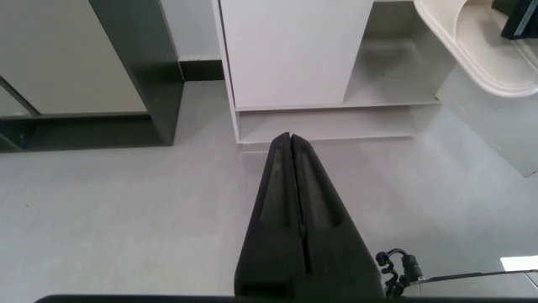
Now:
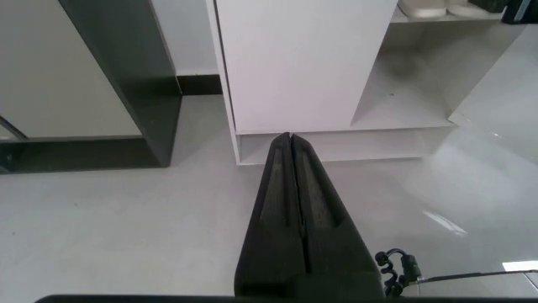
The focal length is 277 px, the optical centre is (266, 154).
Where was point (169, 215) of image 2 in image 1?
[172, 189]
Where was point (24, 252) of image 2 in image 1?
[38, 222]
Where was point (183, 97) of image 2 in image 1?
[185, 82]
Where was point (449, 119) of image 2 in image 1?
[436, 96]
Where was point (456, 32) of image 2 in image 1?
hidden
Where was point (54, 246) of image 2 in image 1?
[65, 217]
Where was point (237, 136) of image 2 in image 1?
[237, 113]
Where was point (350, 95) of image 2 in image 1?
[342, 71]
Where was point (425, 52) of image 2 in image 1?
[414, 36]
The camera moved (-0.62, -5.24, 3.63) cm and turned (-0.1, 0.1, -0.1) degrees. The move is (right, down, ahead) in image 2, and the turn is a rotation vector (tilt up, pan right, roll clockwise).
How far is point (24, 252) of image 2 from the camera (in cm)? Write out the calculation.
In image 1: (38, 222)
Lens distortion: small
Without the rotation = (38, 222) rotated by (0.1, -0.1, 0.1) degrees = (37, 221)
Shift in y = 221 - 252 = -31 px
Pixels from centre = 221 - 154 = 67 px
Depth = (focal length * move down - pixels from centre * move ahead) / shift = (277 * (-5.24) - 67 * 3.63) / (-31) = (-1451.48 - 243.21) / (-31) = -1694.69 / (-31) = 54.7 cm
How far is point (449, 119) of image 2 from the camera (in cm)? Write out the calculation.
In image 1: (436, 96)
Lens distortion: small
Without the rotation = (436, 96) rotated by (0.1, -0.1, 0.1) degrees = (435, 96)
Shift in y = 96 - 119 = -23 px
Pixels from centre = 96 - 154 = -58 px
Depth = (focal length * move down - pixels from centre * move ahead) / shift = (277 * (-5.24) - (-58) * 3.63) / (-23) = (-1451.48 - (-210.54)) / (-23) = -1240.94 / (-23) = 54.0 cm
